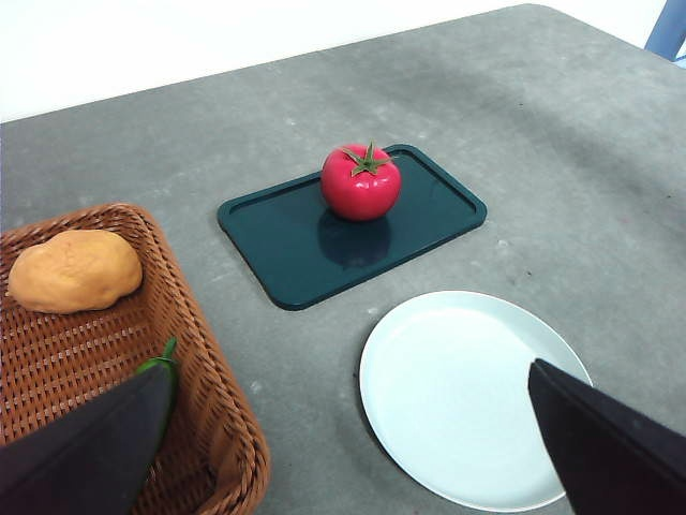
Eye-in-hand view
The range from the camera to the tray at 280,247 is 0.489 m.
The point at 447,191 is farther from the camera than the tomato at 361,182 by 0.091 m.
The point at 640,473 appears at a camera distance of 0.080 m.
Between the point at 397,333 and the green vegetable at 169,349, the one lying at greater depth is the point at 397,333.
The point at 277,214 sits 0.524 m from the camera.
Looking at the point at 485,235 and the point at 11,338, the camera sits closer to the point at 11,338.
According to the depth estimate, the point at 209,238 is 0.495 m from the camera.
